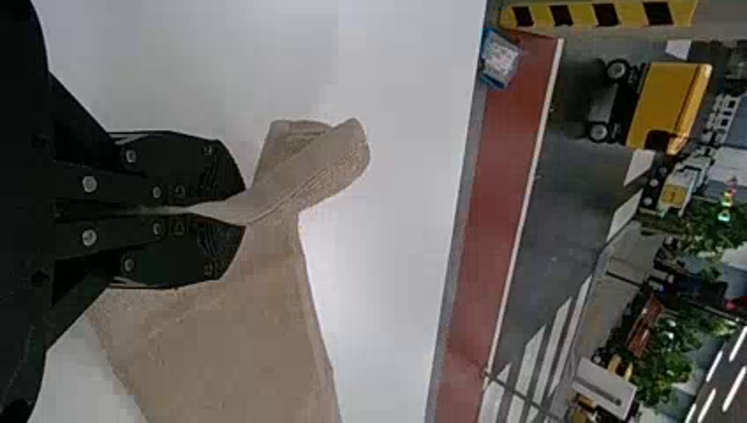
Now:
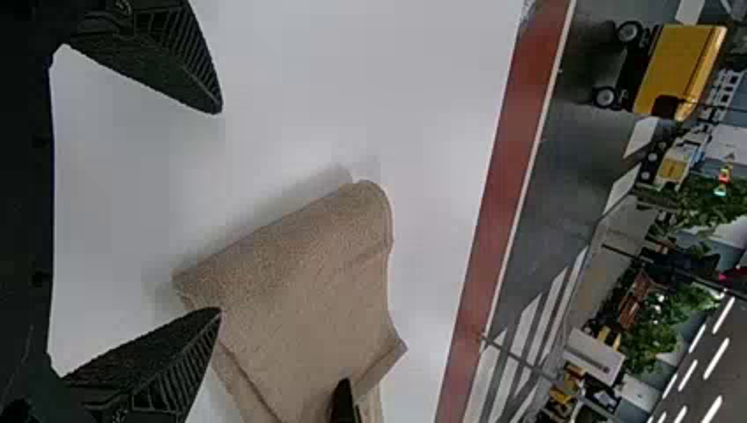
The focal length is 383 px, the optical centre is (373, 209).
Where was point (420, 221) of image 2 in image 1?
[380, 316]
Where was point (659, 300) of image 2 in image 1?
[671, 326]
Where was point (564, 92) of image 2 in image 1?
[557, 128]
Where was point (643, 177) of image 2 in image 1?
[646, 202]
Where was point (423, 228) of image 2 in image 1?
[384, 321]
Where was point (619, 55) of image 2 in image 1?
[609, 91]
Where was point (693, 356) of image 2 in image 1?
[711, 385]
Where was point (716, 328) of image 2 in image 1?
[732, 355]
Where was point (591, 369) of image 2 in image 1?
[602, 401]
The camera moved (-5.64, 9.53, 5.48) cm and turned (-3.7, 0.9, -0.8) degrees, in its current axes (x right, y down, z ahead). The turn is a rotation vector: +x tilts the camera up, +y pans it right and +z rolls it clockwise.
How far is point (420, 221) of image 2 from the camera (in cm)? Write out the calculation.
In image 1: (380, 316)
Lens distortion: small
Corrected for the turn = (380, 316) rotated by (3.7, -0.9, 0.8) degrees = (373, 290)
Parallax in y = 290 - 221 = 69 px
Pixels from centre = 290 - 209 = 81 px
Depth = (focal length × move down - pixels from centre × move ahead) / parallax = (383 × 9.53 - 81 × 5.48) / 69 = (3649.99 - 443.88) / 69 = 3206.11 / 69 = 46.5 cm
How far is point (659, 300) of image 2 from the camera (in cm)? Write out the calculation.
In image 1: (671, 326)
Lens distortion: small
Corrected for the turn = (671, 326) rotated by (3.7, -0.9, 0.8) degrees = (655, 302)
Parallax in x = 655 - 659 = -4 px, too small to triangulate
Depth ≈ 884.6 cm
